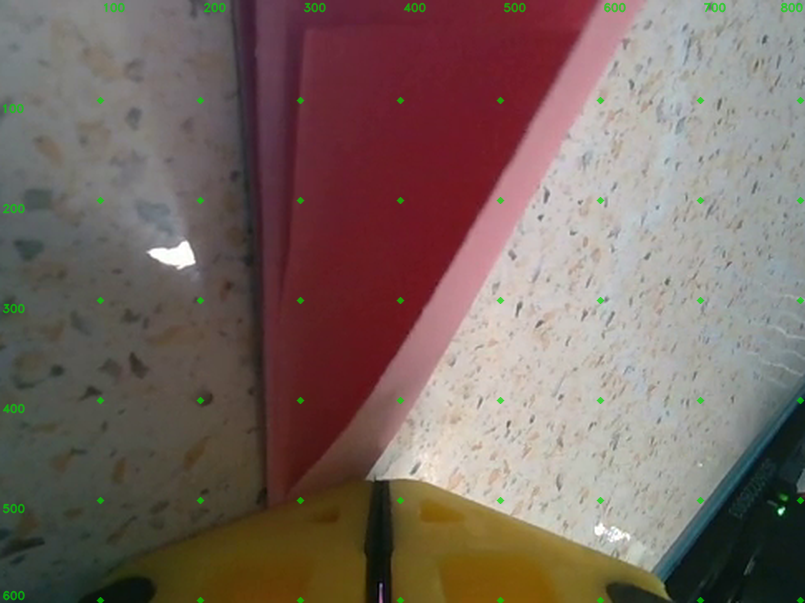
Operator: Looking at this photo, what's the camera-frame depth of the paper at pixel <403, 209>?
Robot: Approx. 64 mm
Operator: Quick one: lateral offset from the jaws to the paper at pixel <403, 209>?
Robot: Right: 2 mm
